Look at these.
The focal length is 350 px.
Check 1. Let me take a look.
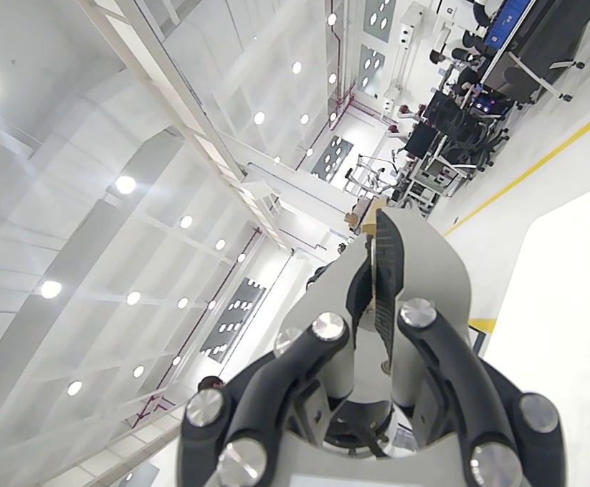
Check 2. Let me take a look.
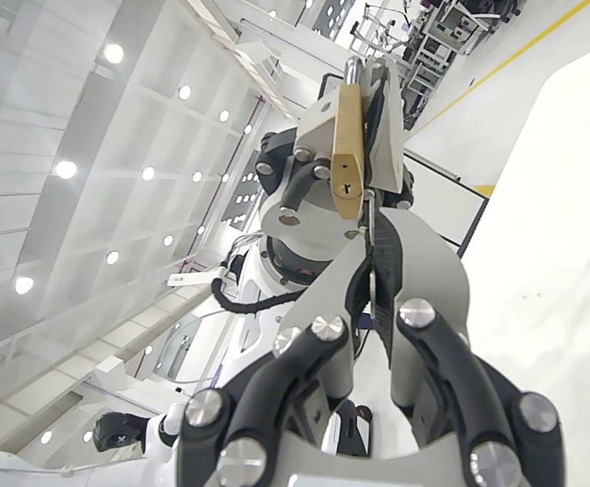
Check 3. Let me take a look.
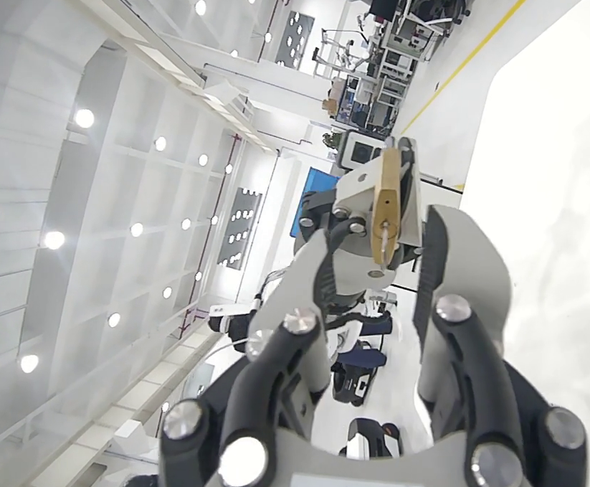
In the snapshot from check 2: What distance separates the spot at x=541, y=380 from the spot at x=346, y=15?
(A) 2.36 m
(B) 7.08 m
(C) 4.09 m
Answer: B
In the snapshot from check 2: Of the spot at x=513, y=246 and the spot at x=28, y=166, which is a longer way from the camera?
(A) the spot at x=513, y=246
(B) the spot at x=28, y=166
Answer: B
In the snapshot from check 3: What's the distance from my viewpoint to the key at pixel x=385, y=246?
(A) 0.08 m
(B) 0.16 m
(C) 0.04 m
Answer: B
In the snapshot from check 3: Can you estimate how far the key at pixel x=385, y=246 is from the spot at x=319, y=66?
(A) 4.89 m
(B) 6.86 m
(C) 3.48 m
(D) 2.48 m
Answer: B
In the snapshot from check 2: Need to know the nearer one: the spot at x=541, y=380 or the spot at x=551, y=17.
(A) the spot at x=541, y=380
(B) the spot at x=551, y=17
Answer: A
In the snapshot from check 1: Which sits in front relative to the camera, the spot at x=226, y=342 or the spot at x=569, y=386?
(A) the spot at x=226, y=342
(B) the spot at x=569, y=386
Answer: B
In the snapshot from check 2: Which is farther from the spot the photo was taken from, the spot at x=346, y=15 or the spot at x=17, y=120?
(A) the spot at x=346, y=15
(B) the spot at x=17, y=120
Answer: A
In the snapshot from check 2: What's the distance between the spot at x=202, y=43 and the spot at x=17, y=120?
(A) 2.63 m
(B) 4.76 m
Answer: A
